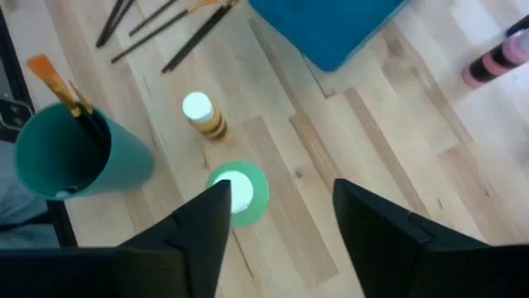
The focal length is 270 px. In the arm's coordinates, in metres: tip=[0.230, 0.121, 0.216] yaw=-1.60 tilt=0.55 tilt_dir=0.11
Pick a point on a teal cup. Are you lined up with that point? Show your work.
Teal cup: at (61, 164)
Spot straight below the gripper: (287, 195)
Offset right in the picture ≈ -0.219 m
Offset up in the picture ≈ 0.029 m
Picture right, in the arm's axes = (cos(yaw), sin(yaw)) = (cos(-1.60), sin(-1.60)) = (-0.029, -1.000)
Picture up, in the arm's axes = (-sin(yaw), cos(yaw)) = (1.000, -0.029)
Move = offset right × picture right + offset up × picture up = -0.219 × (-0.029, -1.000) + 0.029 × (1.000, -0.029) = (0.035, 0.218) m
Target = tip + move = (0.230, 0.121) + (0.035, 0.218) = (0.265, 0.339) m
Length of the move = √(0.035² + 0.218²) = 0.221 m
Lined up (within 0.02 m)? 0.221 ≥ 0.02, so no
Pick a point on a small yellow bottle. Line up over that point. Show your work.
Small yellow bottle: at (202, 114)
Spot straight below the gripper: (287, 195)
Offset right in the picture ≈ -0.079 m
Offset up in the picture ≈ 0.075 m
Picture right, in the arm's axes = (cos(yaw), sin(yaw)) = (cos(-1.60), sin(-1.60)) = (-0.029, -1.000)
Picture up, in the arm's axes = (-sin(yaw), cos(yaw)) = (1.000, -0.029)
Move = offset right × picture right + offset up × picture up = -0.079 × (-0.029, -1.000) + 0.075 × (1.000, -0.029) = (0.077, 0.077) m
Target = tip + move = (0.230, 0.121) + (0.077, 0.077) = (0.307, 0.198) m
Length of the move = √(0.077² + 0.077²) = 0.109 m
Lined up before the move (within 0.02 m)? 0.109 ≥ 0.02, so no
